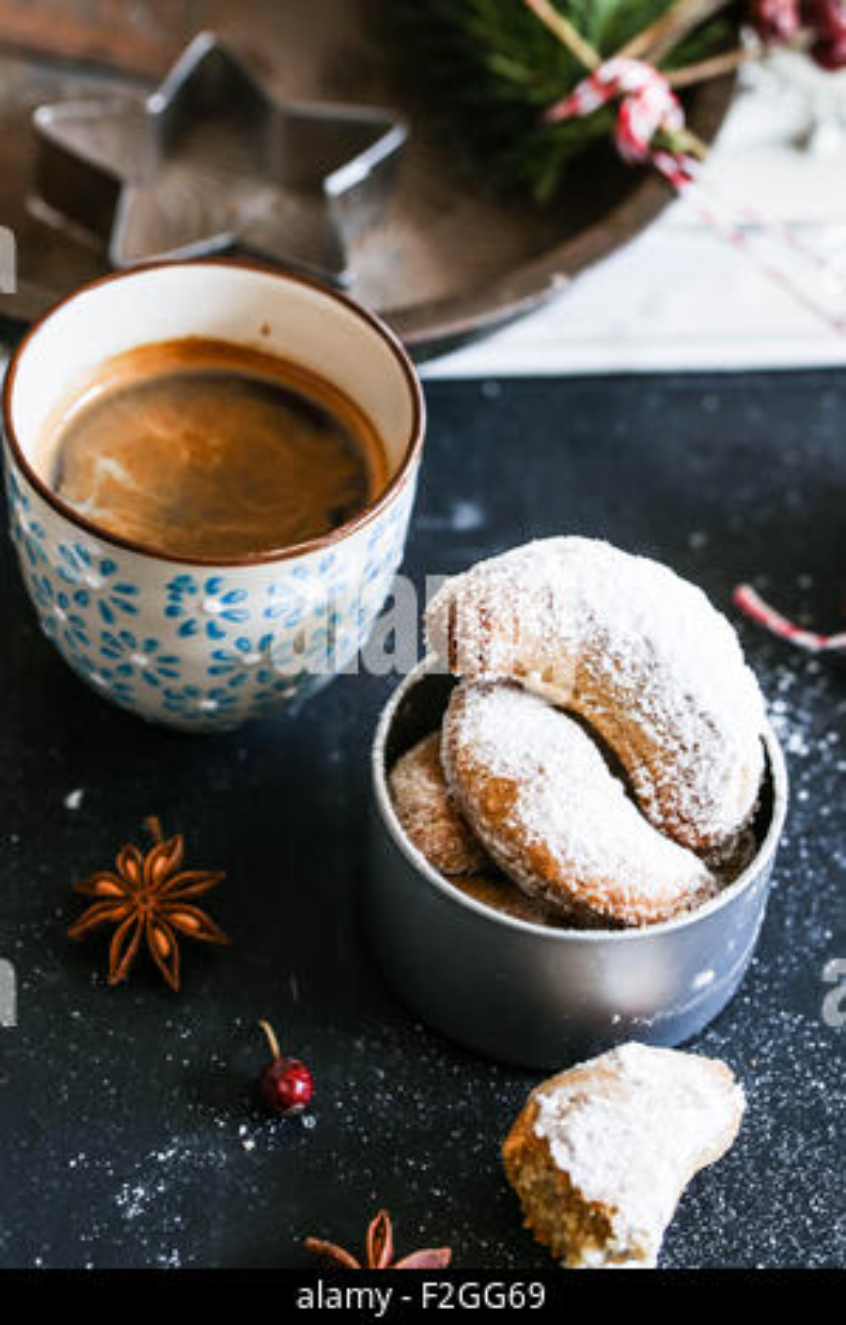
Compared with the metal cookie tin at (534, 959), the star-shaped cookie cutter at (215, 167) is farther from the lens by 5.9 in.
The star anise at (148, 906) and point (365, 26) differ in depth, and the closer of them is the star anise at (148, 906).
Measured from the camera, the closer of point (500, 1052) and point (187, 193) is point (500, 1052).
